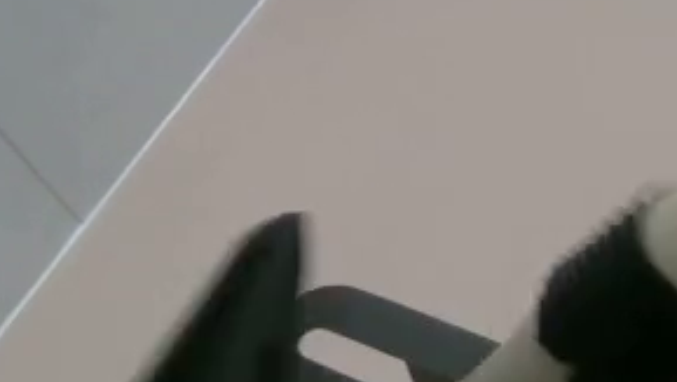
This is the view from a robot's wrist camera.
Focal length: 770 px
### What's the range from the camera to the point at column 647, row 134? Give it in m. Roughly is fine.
0.51 m

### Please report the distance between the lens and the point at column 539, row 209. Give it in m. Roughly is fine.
0.48 m

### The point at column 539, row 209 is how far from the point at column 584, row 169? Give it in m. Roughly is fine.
0.05 m

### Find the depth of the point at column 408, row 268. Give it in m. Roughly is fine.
0.47 m

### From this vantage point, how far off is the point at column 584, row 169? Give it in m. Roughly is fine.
0.50 m

